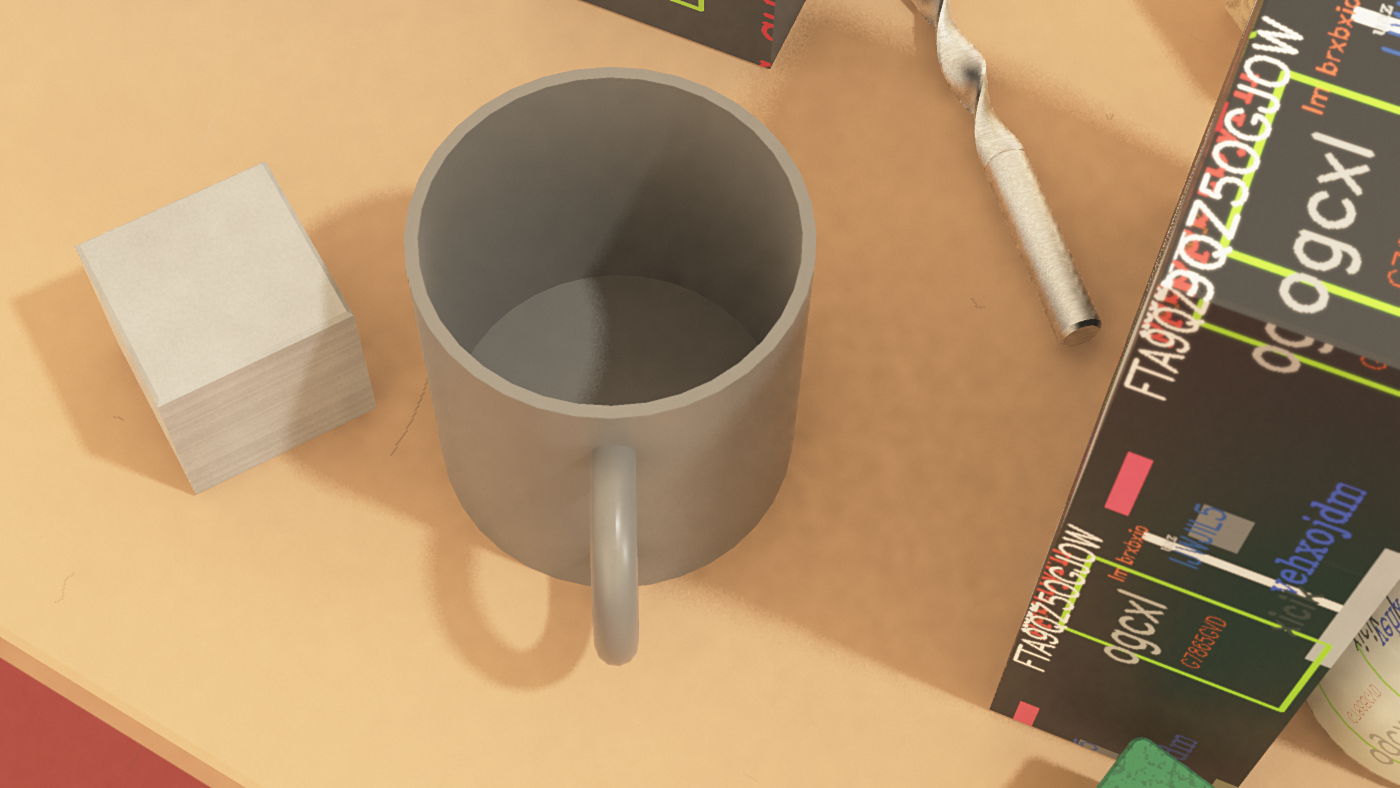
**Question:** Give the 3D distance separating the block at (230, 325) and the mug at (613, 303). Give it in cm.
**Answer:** 10.6 cm.

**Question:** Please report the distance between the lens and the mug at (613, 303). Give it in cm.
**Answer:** 57.3 cm.

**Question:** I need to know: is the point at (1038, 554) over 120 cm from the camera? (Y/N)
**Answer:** N.

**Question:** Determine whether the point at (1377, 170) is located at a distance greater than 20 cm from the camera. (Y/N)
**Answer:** Y.

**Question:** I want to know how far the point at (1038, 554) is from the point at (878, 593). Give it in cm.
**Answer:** 4.2 cm.

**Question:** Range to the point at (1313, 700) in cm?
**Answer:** 52.1 cm.

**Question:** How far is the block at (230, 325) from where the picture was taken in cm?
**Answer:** 51.5 cm.

